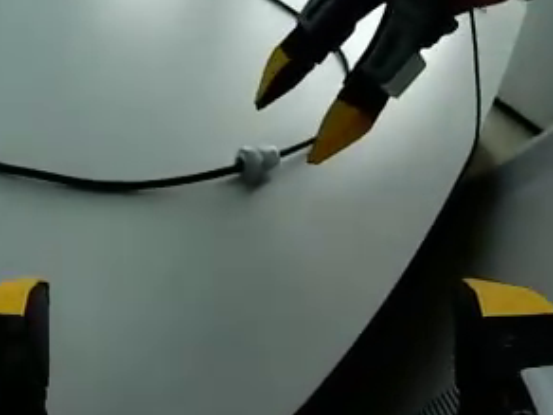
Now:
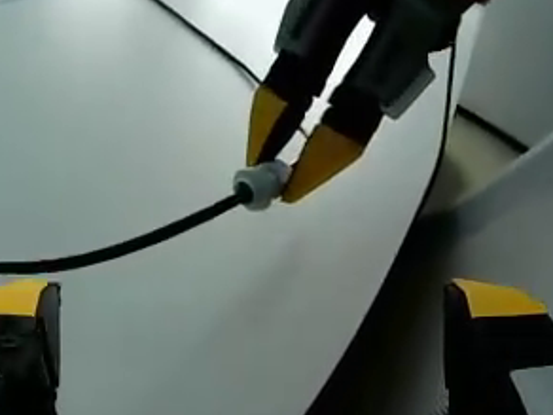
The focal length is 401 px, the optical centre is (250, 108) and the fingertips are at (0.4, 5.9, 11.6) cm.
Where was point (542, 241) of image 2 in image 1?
out of view
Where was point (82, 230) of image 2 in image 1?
[149, 154]
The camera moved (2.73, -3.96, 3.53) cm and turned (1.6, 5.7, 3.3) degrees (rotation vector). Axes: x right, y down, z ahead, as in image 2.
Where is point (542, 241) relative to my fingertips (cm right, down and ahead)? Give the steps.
Same point in image 1: out of view, so can't triangulate
Depth ≈ 24.3 cm
Right of the camera ≈ 23.1 cm
Down from the camera ≈ 10.5 cm
Offset = (right, down, depth) − fingertips = (23.1, 10.5, 24.3) − (0.4, 5.9, 11.6) = (22.7, 4.6, 12.7) cm
Between the fingers? no
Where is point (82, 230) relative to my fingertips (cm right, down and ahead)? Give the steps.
Same point in image 1: (149, 154)
Lens distortion: too large to triangulate
Depth ≈ 24.9 cm
Right of the camera ≈ -11.6 cm
Down from the camera ≈ 8.3 cm
Offset = (right, down, depth) − fingertips = (-11.6, 8.3, 24.9) − (0.4, 5.9, 11.6) = (-12.0, 2.4, 13.3) cm
Between the fingers? no
